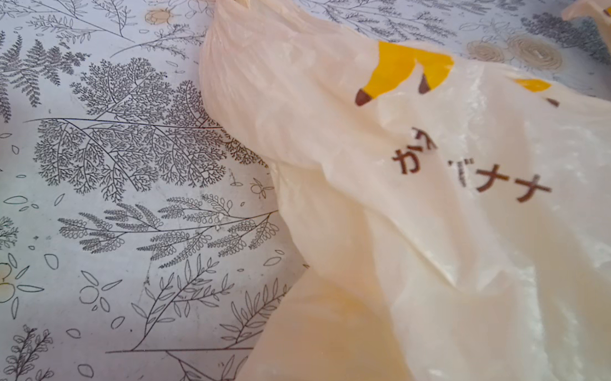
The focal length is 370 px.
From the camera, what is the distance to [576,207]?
14.3 cm

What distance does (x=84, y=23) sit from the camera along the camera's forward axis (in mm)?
239

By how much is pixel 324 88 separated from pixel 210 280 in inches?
3.62

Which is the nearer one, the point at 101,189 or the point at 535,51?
the point at 101,189

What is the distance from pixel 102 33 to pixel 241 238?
0.177 metres

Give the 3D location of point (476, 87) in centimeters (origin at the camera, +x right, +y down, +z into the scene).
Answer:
(5.8, -3.4, 15.5)

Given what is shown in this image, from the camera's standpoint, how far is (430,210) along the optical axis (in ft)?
0.438

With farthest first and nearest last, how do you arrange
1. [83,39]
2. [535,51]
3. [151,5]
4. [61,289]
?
1. [535,51]
2. [151,5]
3. [83,39]
4. [61,289]

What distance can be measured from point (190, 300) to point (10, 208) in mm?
100

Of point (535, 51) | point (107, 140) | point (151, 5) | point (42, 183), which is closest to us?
point (42, 183)

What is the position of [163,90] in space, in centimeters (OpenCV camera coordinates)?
(-9.0, -5.9, 22.2)

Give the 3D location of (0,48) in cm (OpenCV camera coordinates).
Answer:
(-20.1, -9.0, 20.6)

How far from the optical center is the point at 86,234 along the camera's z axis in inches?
6.23

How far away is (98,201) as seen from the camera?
0.169 m

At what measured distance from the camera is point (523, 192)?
5.67 inches

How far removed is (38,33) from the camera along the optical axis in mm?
222

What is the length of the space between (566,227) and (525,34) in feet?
0.885

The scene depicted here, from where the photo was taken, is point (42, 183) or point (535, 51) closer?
point (42, 183)

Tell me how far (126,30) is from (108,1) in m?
0.038

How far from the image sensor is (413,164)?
0.456 feet

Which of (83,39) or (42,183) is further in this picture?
(83,39)

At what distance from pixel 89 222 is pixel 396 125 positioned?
140 millimetres

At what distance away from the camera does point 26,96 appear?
0.625 ft
